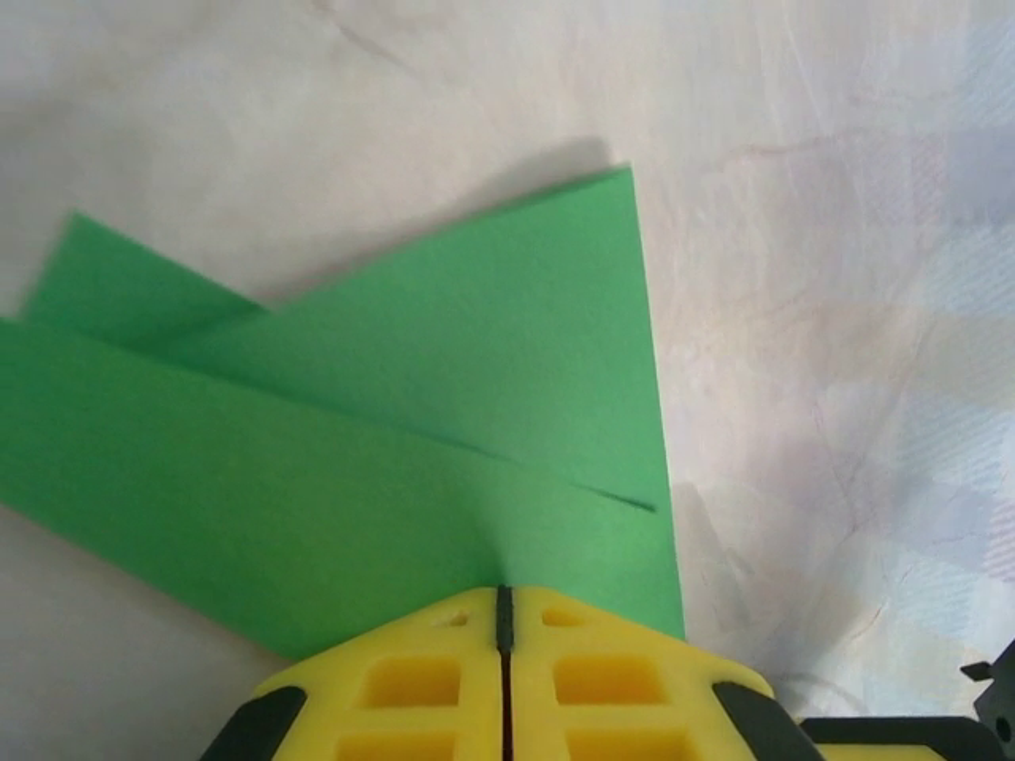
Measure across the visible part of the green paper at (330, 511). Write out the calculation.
Actual size ≈ 2.9 cm
Opposite edges: (288, 655), (357, 421)
Apparent size = sqrt((357 - 288)^2 + (655 - 421)^2) = 244 px
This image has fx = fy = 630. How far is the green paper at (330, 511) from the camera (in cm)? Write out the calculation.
Depth = focal length * actual size / apparent size = 630 * 2.9 / 244 = 7.5 cm
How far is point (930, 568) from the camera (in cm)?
23.8
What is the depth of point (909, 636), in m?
0.24
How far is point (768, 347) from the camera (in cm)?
12.8
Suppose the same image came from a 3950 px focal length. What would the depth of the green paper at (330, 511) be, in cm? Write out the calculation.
Depth = focal length * actual size / apparent size = 3950 * 2.9 / 244 = 46.9 cm
